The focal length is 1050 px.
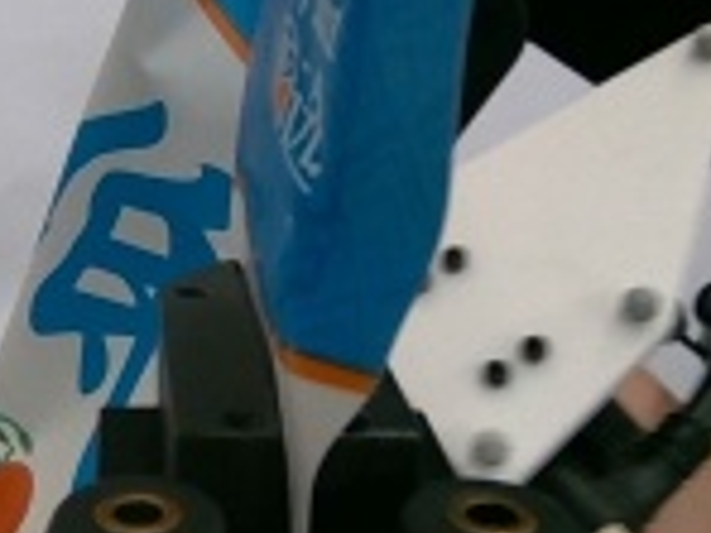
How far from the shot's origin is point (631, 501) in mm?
216

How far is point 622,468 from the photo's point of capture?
21.6cm

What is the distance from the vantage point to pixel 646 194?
181mm

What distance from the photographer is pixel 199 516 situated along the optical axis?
72mm

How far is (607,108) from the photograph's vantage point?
7.55 inches

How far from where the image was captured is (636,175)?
183 millimetres

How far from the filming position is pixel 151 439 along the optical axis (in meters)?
0.091

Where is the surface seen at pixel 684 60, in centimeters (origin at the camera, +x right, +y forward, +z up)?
(5.4, 19.4, 3.5)

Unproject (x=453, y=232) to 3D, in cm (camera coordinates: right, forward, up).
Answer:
(1.6, 18.6, 0.5)

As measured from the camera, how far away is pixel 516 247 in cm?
18.2
